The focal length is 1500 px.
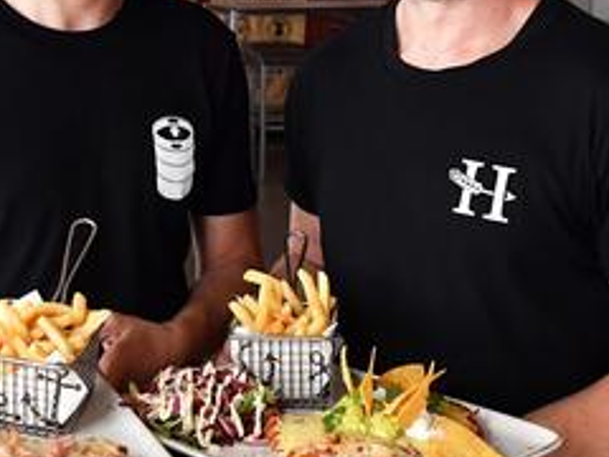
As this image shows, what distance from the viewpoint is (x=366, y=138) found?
181cm

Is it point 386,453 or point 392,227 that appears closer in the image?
point 386,453

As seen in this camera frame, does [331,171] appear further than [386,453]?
Yes

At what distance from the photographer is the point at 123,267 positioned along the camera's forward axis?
76.0 inches

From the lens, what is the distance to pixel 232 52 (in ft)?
6.66

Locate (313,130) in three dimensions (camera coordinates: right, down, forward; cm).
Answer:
(1, -13, 193)

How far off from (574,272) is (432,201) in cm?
18

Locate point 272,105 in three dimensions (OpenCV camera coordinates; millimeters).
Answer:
(-214, -831, 10077)

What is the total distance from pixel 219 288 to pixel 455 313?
0.40 m

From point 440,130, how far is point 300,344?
295 mm

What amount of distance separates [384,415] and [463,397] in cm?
27

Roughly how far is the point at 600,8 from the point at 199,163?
8.29 metres

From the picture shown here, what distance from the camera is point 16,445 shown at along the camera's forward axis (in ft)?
5.06

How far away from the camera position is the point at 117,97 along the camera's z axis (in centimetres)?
189

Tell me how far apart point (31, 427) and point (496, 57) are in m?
0.67

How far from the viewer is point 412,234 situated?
1.76 metres

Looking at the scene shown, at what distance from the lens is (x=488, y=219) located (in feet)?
5.58

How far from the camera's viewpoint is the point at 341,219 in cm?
185

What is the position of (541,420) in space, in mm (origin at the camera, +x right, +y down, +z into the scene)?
(253, 204, 1620)

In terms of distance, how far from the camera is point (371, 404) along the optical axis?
157 cm

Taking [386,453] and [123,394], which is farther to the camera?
[123,394]
